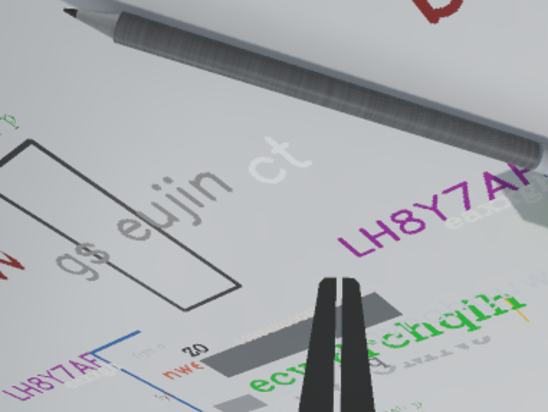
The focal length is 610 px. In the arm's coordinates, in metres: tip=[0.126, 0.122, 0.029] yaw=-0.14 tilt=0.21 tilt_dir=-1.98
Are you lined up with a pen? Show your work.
Pen: at (330, 92)
Going straight down, the gripper lands at: (357, 67)
Gap right in the picture ≈ -0.007 m
Gap up in the picture ≈ -0.004 m
Picture right, in the arm's axes = (cos(yaw), sin(yaw)) = (cos(-0.14), sin(-0.14)) = (0.990, -0.140)
Picture up, in the arm's axes = (-sin(yaw), cos(yaw)) = (0.140, 0.990)
Move = gap right * picture right + gap up * picture up = -0.007 * (0.990, -0.140) + (-0.004) * (0.140, 0.990) = (-0.007, -0.003) m
New position = tip + move = (0.126, 0.122) + (-0.007, -0.003) = (0.119, 0.119) m
Distance to move = sqrt((-0.007)^2 + (-0.003)^2) = 0.008 m
Lined up (within 0.02 m)? 0.008 < 0.02, so yes
